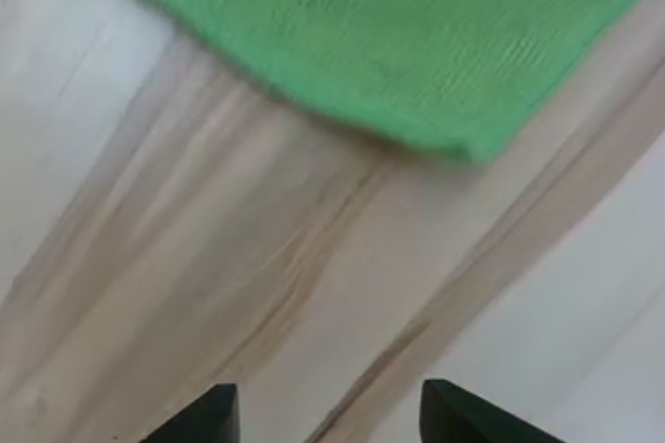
Relative to the gripper, the green towel seen at (425,49) is on the right.
To be aimed dead at the green towel seen at (425,49), I should move in my camera view up.
